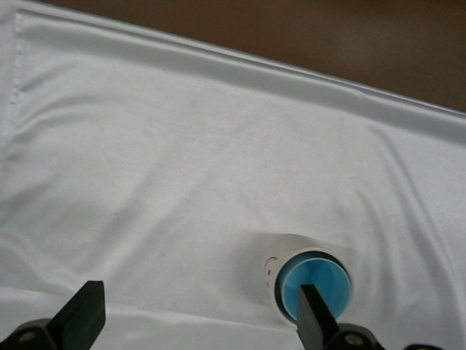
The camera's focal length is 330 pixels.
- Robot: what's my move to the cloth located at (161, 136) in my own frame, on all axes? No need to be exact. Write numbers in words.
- seven centimetres left; nine centimetres up; twenty-eight centimetres forward
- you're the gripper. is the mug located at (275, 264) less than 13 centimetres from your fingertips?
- no
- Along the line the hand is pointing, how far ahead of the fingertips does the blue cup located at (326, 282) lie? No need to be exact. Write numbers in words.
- seventeen centimetres
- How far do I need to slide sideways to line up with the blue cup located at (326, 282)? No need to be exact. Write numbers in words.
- twelve centimetres right
